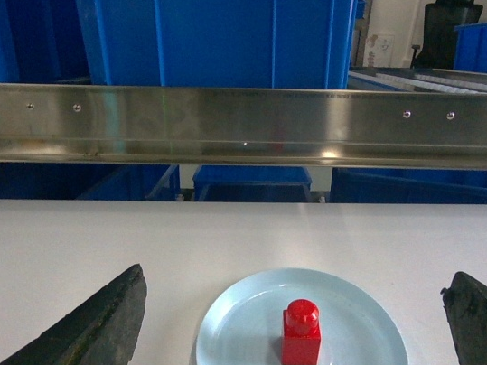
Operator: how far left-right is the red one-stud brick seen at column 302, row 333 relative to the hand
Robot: 0.8 in to the right.
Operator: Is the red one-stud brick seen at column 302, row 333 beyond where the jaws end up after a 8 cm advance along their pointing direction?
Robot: Yep.
